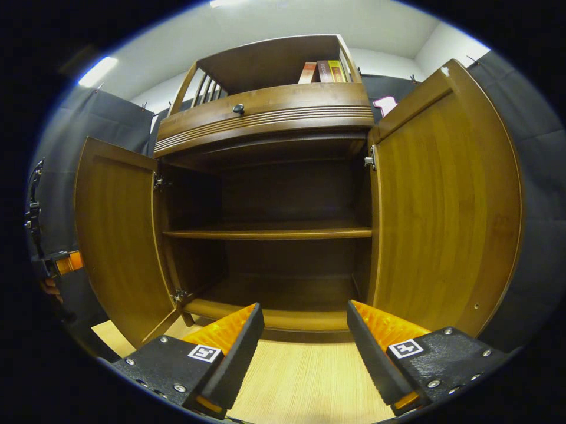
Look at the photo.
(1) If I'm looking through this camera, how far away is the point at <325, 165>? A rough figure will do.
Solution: The depth is 61 centimeters.
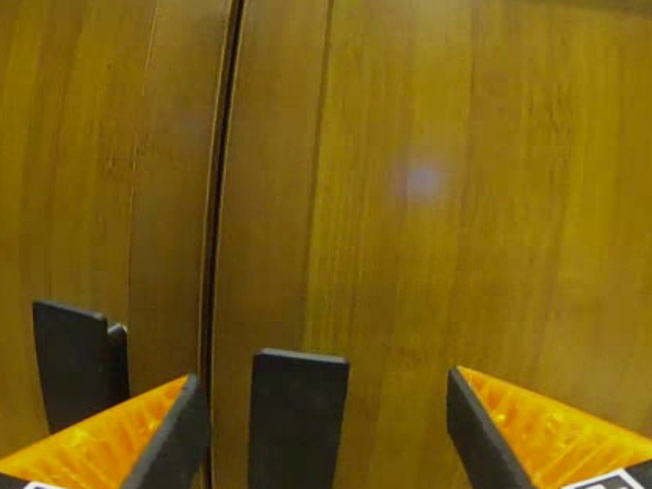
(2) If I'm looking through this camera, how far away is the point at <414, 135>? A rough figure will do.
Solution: The depth is 16 centimeters.
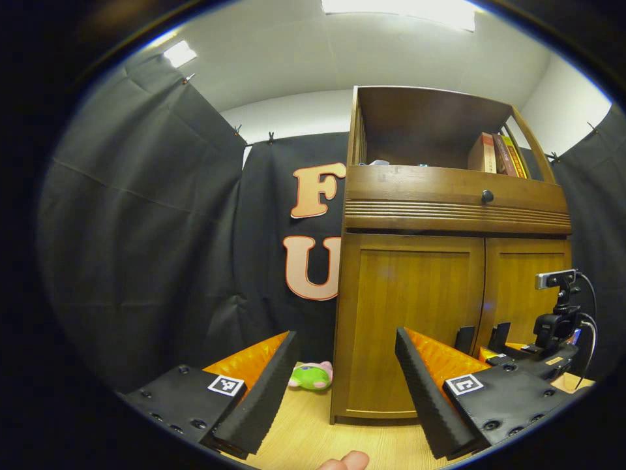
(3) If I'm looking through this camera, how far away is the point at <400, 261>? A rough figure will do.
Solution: The depth is 35 centimeters.
